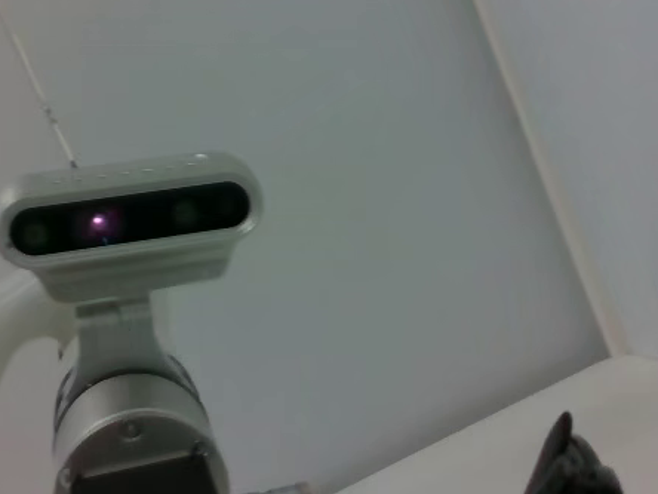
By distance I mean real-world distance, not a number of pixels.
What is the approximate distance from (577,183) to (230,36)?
29.1 cm

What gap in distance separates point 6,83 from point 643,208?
0.464m

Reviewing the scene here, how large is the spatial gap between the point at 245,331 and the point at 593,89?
313 millimetres

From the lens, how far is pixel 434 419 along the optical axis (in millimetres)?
744

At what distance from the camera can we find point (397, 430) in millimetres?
739

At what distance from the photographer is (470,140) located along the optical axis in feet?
2.403

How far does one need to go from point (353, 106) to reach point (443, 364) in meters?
0.223

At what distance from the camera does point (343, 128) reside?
706 mm

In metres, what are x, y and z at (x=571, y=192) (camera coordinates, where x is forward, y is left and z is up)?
(0.727, -0.192, 0.044)

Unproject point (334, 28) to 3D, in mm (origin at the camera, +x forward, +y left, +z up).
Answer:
(697, -4, 169)

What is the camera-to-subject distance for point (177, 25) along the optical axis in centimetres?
66.6

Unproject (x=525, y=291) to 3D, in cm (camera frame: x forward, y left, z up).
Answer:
(75.3, -16.2, -3.7)

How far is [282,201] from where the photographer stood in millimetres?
700

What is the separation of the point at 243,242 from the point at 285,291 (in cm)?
5.2

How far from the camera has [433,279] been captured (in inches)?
28.95

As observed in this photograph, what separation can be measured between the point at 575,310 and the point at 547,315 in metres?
0.025

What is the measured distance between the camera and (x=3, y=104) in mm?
642

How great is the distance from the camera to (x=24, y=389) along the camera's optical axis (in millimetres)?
671
